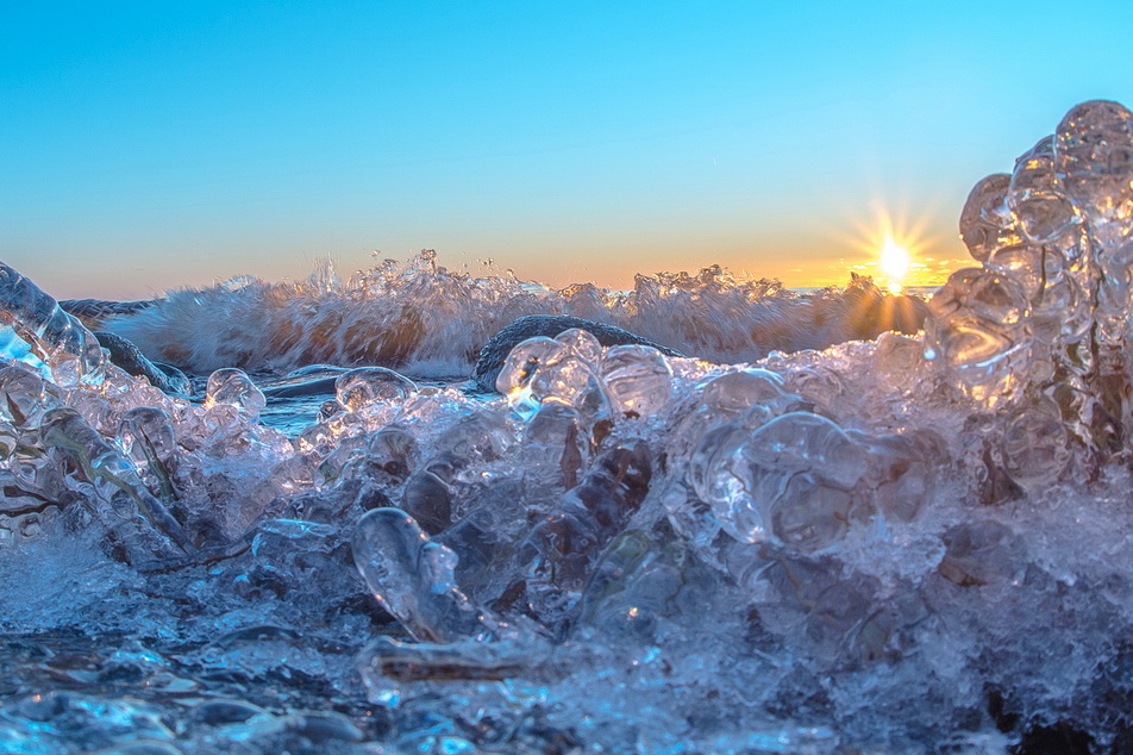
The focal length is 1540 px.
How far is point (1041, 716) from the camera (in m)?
0.980
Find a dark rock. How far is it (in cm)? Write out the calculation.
Position in the image: (548, 330)
Opposite edges: (475, 361), (680, 353)
Apparent span = sqrt((680 - 475)**2 + (361 - 353)**2) = 205 px
Real span ~ 33.0 cm
Depth = focal length * real span / apparent span = 1540 * 33.0 / 205 = 247.9 cm
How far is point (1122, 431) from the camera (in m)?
1.062
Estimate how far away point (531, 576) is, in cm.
107.9
